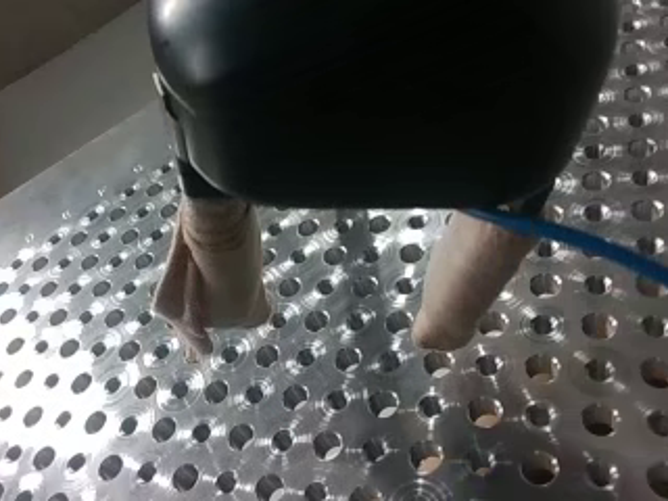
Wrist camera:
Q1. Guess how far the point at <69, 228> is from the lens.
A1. 29.0 centimetres

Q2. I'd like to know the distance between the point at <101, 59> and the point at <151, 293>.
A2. 206.5 centimetres

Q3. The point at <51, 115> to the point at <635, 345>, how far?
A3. 204.4 centimetres

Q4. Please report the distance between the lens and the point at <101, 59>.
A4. 208.3 centimetres

